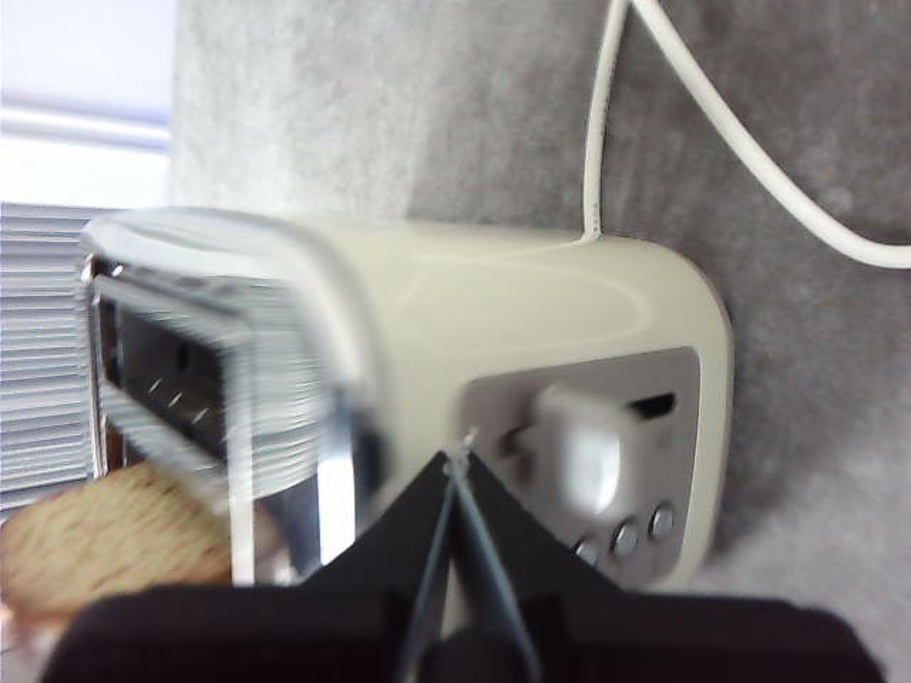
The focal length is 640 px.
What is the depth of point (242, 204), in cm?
69.4
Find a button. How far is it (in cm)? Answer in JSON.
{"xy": [662, 518], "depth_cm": 23.1}
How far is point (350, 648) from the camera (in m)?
0.053
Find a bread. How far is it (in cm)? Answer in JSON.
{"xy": [124, 532], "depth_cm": 23.7}
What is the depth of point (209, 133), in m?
0.755
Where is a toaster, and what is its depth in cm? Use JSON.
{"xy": [292, 363], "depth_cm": 15.8}
